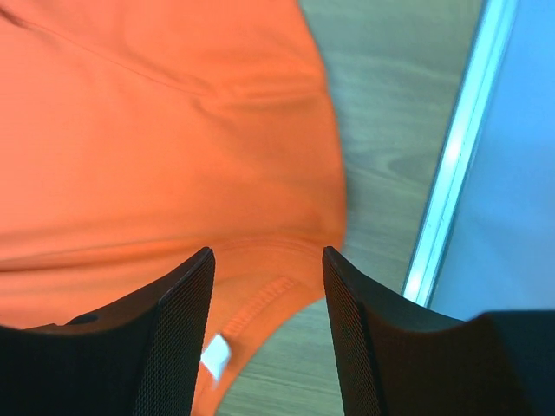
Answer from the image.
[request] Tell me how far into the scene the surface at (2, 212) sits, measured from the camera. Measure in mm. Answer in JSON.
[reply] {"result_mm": 242}
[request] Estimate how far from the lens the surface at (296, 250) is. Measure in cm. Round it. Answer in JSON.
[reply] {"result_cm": 23}
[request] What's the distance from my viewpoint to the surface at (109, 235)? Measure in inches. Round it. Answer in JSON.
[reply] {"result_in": 9}
